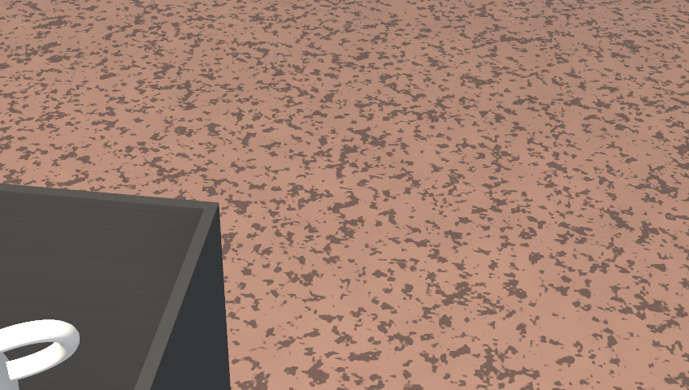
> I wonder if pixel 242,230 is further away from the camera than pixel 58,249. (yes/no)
yes
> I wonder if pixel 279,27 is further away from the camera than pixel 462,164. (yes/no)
yes
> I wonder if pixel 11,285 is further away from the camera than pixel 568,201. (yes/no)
no
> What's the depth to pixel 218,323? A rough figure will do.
48 cm
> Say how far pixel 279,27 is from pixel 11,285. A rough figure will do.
57 cm
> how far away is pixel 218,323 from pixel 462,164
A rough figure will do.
37 cm
